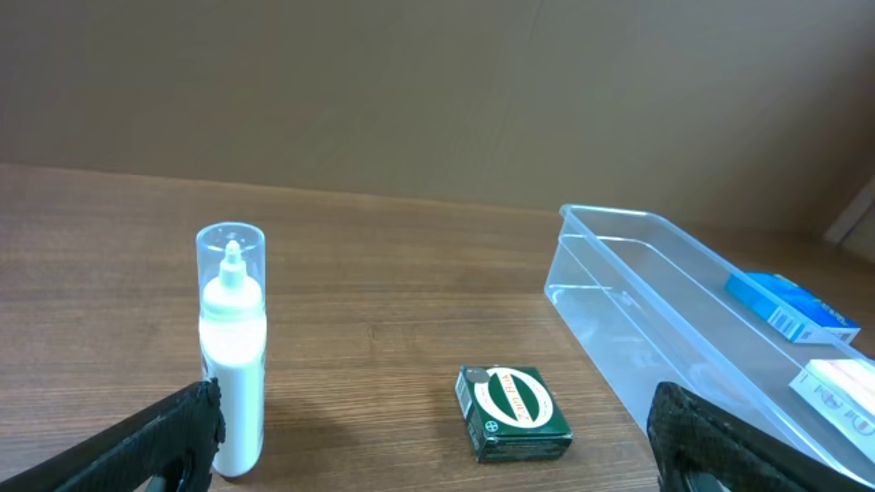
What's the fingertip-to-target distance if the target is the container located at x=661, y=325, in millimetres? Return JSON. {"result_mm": 284}
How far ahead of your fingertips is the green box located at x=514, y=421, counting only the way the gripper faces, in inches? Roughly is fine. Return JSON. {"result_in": 5}
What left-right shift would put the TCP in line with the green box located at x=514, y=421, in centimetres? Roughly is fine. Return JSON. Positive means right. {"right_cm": 5}
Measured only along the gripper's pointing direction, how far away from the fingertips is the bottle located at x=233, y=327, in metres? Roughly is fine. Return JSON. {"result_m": 0.09}
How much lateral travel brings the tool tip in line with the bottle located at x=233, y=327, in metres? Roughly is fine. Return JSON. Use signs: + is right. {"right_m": -0.09}
